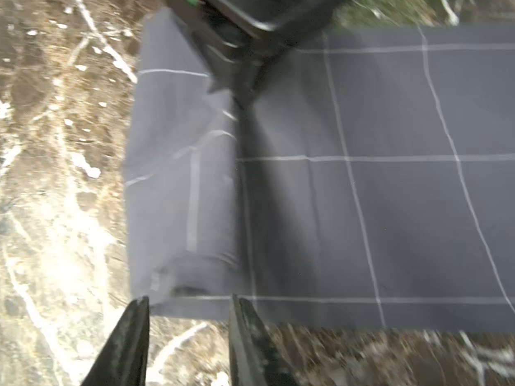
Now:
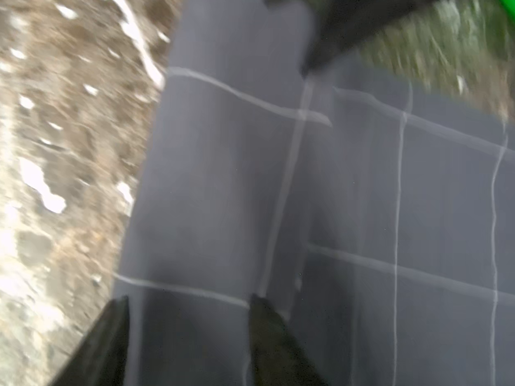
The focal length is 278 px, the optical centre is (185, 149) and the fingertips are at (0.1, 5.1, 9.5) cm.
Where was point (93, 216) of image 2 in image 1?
[117, 174]
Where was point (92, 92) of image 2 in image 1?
[104, 105]
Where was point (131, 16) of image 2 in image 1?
[118, 56]
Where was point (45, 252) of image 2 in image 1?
[93, 201]
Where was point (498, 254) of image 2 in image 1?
[448, 126]
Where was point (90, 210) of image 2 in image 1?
[114, 171]
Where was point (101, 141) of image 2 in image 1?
[114, 130]
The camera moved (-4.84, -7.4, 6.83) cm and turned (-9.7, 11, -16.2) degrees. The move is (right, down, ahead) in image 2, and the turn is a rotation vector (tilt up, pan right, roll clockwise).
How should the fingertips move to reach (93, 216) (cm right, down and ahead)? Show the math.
Same point in image 1: (117, 174)
Lens distortion: small
Corrected for the turn = (117, 174) rotated by (9.7, -11, 16.2) degrees = (59, 98)
Shift in y = 98 − 216 = -118 px
Pixels from centre = 98 − 149 = -51 px
Depth = (focal length × move down − pixels from centre × move ahead) / shift = (278 × (-7.4) − (-51) × 6.83) / (-118) = (-2057.2 − (-348.33)) / (-118) = -1708.87 / (-118) = 14.5 cm
Right of the camera ≈ -4.8 cm
Down from the camera ≈ 3.3 cm
Offset = (right, down, depth) − fingertips = (-4.8, 3.3, 14.5) − (0.1, 5.1, 9.5) = (-4.9, -1.8, 5.0) cm
Between the fingers? no
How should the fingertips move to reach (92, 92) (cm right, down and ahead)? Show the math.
Same point in image 1: (104, 105)
Lens distortion: small
Corrected for the turn = (104, 105) rotated by (9.7, -11, 16.2) degrees = (62, 18)
Shift in y = 18 − 92 = -74 px
Pixels from centre = 18 − 149 = -131 px
Depth = (focal length × move down − pixels from centre × move ahead) / shift = (278 × (-7.4) − (-131) × 6.83) / (-74) = (-2057.2 − (-894.73)) / (-74) = -1162.47 / (-74) = 15.7 cm
Right of the camera ≈ -5.2 cm
Down from the camera ≈ -3.0 cm
Offset = (right, down, depth) − fingertips = (-5.2, -3.0, 15.7) − (0.1, 5.1, 9.5) = (-5.3, -8.1, 6.2) cm
Between the fingers? no
